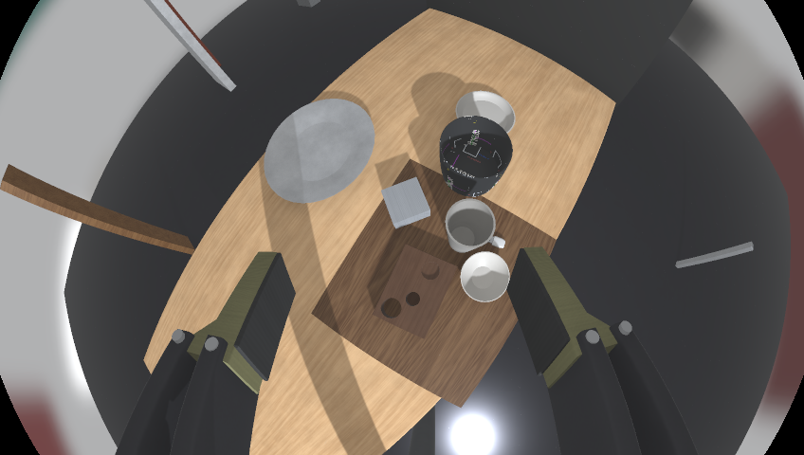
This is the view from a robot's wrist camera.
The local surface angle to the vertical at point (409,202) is 90 degrees.
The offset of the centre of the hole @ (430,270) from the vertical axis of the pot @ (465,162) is 21.2 cm.
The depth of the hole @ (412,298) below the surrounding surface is 2.3 cm.
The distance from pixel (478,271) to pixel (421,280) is 10.4 cm.
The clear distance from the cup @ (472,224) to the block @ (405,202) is 4.4 cm.
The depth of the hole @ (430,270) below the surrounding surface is 0.5 cm.
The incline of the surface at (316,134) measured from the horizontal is 0 degrees.
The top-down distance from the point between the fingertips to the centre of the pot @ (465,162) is 24.4 cm.
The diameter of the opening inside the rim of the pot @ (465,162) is 12.1 cm.
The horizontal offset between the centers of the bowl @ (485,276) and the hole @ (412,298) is 12.8 cm.
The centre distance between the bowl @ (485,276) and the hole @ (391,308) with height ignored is 16.7 cm.
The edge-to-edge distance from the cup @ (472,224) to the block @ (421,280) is 2.5 cm.
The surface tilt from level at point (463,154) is 0 degrees.
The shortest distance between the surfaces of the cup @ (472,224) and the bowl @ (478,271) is 0.8 cm.
